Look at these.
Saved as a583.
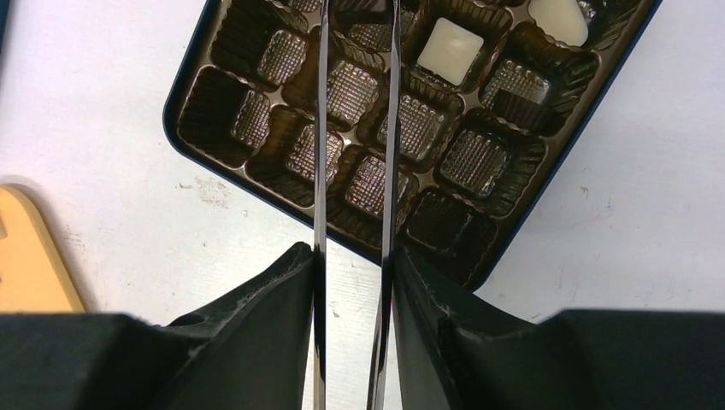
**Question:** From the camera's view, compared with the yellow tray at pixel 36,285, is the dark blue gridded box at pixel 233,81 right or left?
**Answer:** Right

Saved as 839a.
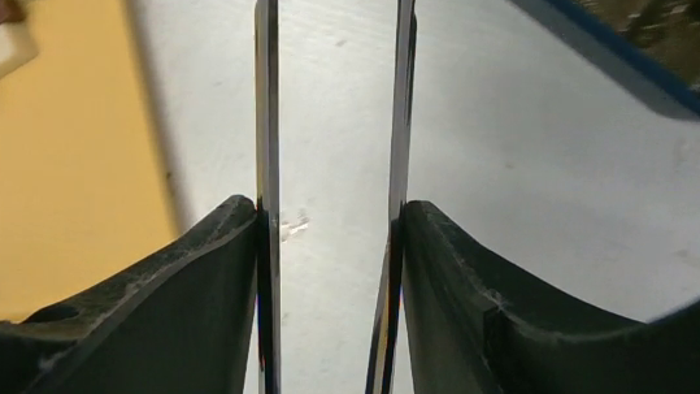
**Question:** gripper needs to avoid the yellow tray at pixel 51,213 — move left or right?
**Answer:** Right

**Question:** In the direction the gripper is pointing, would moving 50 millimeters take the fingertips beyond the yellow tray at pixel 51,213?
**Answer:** No

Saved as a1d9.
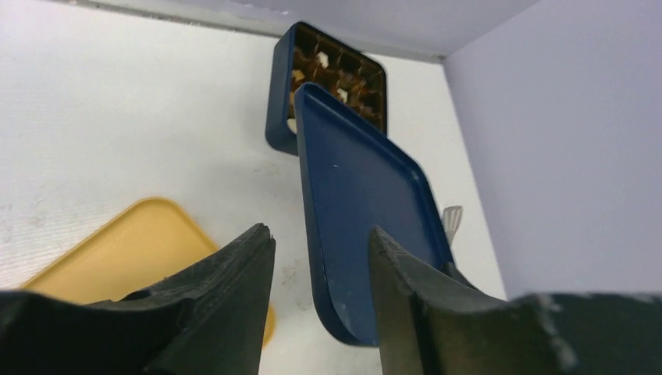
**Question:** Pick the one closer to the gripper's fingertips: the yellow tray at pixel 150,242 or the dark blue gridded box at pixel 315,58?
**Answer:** The yellow tray

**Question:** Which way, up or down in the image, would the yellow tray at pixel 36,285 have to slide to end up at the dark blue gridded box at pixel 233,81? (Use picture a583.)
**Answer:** Up

